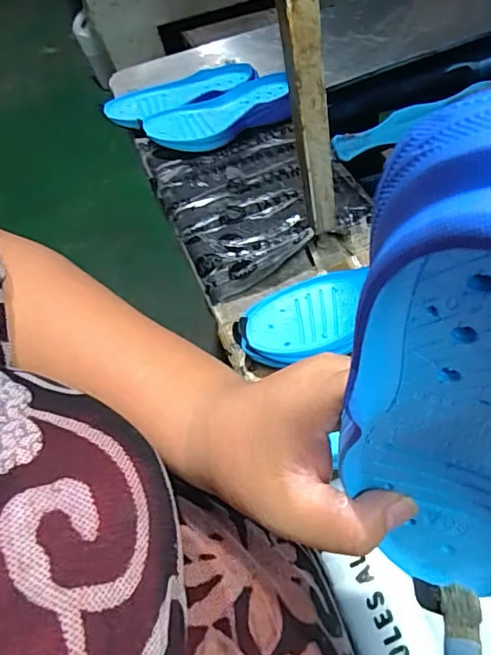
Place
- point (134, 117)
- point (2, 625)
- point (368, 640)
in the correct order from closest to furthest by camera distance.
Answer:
point (2, 625)
point (368, 640)
point (134, 117)

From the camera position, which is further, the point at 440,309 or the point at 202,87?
the point at 202,87

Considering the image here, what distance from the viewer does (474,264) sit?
0.089m

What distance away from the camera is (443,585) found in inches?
9.08

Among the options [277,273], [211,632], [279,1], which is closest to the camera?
[211,632]

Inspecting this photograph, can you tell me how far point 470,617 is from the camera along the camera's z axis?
0.705 feet

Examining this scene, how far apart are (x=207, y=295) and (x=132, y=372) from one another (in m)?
0.301

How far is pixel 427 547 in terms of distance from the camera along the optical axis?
225 millimetres

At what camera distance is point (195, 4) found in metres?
1.426

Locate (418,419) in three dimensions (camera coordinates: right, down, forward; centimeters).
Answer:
(5.8, 2.8, 15.5)

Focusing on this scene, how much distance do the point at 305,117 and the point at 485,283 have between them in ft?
1.141

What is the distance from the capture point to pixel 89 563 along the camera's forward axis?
17.4 centimetres

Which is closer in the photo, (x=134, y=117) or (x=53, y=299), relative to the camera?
(x=53, y=299)

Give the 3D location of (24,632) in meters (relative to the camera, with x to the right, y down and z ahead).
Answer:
(-0.053, 0.077, 0.158)

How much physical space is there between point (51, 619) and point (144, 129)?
0.648 m

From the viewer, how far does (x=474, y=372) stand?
120mm

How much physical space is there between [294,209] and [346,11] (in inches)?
19.30

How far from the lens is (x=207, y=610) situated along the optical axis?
0.254 m

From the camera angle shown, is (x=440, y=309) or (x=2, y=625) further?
(x=2, y=625)

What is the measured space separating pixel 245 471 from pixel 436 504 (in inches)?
3.23

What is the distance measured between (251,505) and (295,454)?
30mm

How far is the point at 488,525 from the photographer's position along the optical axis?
0.650 ft

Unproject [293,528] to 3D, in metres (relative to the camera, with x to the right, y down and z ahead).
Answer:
(0.024, 0.080, 0.217)
